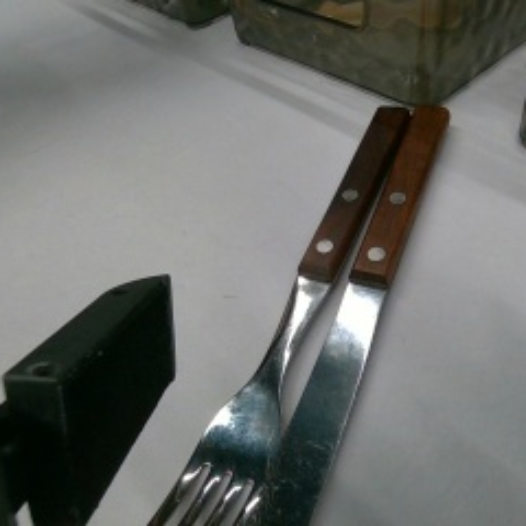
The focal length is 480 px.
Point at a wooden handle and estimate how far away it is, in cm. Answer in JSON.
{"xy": [345, 218], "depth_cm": 17.1}
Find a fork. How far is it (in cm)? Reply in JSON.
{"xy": [222, 476], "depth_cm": 12.6}
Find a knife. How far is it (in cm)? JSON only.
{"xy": [369, 286], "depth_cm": 15.5}
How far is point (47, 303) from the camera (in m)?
0.175
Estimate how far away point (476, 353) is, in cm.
14.0
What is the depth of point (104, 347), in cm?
6.8
